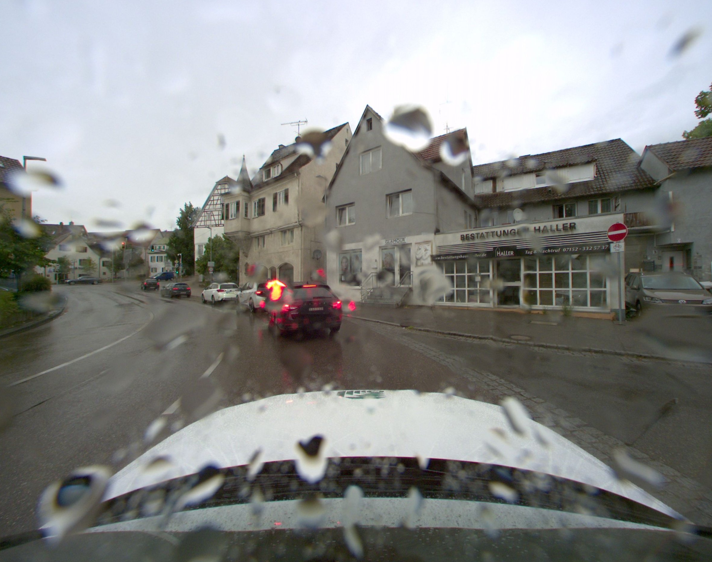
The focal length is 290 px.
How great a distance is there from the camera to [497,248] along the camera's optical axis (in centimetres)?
1228

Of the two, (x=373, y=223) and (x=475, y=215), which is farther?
(x=475, y=215)

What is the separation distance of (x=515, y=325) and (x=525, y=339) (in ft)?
6.47

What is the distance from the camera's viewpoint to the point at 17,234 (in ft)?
39.3

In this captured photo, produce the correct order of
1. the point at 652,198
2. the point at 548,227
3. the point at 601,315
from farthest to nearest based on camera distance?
1. the point at 652,198
2. the point at 548,227
3. the point at 601,315

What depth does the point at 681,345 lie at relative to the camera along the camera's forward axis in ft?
21.4

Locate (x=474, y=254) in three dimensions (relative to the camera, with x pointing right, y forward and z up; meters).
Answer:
(5.19, 12.69, 1.16)

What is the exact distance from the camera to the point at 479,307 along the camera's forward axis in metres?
12.9

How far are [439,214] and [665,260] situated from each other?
14.8 m

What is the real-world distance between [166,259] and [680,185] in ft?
276

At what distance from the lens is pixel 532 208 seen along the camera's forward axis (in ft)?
68.0

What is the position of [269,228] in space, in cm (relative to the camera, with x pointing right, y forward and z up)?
(-706, 2372, 422)

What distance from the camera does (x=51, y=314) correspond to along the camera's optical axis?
14.0m

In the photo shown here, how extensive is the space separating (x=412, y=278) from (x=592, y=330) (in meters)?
8.30

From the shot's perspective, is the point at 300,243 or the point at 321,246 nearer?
the point at 300,243

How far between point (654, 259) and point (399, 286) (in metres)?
16.0

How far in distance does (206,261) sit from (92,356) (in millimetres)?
34618

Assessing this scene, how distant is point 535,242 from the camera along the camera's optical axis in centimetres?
1201

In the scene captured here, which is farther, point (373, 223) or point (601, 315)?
point (373, 223)

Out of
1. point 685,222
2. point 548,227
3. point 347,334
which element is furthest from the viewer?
point 685,222

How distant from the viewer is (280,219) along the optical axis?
22.7 metres

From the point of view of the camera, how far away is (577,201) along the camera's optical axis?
64.5 ft

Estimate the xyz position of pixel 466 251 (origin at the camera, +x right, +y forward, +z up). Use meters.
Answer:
(5.30, 13.85, 1.42)
